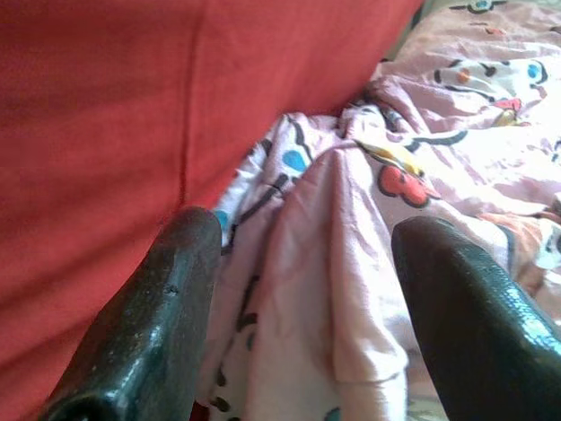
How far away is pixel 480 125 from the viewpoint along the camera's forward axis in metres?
0.567

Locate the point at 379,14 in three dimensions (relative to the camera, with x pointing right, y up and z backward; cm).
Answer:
(12.0, 23.8, -43.4)

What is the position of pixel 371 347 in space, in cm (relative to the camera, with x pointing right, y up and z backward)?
(5.9, -9.0, -23.7)

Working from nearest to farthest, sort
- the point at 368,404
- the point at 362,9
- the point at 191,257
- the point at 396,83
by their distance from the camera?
the point at 191,257
the point at 368,404
the point at 362,9
the point at 396,83

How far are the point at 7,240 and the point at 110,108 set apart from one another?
55 mm

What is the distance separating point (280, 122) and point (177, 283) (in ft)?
1.198

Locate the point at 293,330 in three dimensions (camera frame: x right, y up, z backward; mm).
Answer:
(10, -91, -273)

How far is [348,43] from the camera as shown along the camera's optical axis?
0.410 metres

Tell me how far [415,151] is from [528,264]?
152 millimetres

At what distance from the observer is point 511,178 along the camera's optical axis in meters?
0.426

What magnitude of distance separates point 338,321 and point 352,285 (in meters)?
0.026

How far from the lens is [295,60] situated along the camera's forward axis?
0.305 m

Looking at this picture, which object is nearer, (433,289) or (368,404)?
(433,289)

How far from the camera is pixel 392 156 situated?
11.96 inches

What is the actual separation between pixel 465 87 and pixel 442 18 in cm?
42.4

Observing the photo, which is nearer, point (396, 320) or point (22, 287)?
point (22, 287)

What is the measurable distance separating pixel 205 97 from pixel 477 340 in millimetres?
158

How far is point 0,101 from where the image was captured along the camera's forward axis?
9.2 centimetres

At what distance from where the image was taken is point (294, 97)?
0.404m

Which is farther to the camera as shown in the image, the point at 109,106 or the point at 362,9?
the point at 362,9

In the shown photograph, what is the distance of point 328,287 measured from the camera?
26.8 centimetres

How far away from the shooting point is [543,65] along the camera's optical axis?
0.719m

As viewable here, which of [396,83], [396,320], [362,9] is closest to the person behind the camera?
[396,320]
